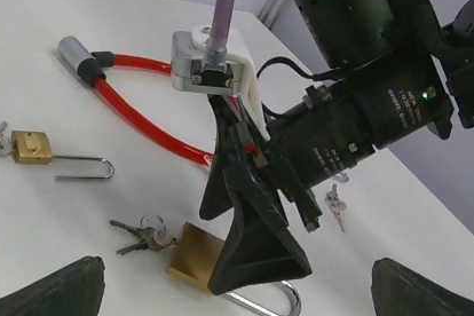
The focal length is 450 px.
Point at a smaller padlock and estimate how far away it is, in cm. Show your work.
Position in the image: (31, 145)
Edge pixels: (13, 147), (50, 147)
Apparent size = 50 - 13 = 37 px
Actual size: about 2.8 cm
Depth = focal length * actual size / apparent size = 450 * 2.8 / 37 = 34.1 cm
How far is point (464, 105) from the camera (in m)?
0.26
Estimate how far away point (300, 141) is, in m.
0.29
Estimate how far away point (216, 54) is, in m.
0.24
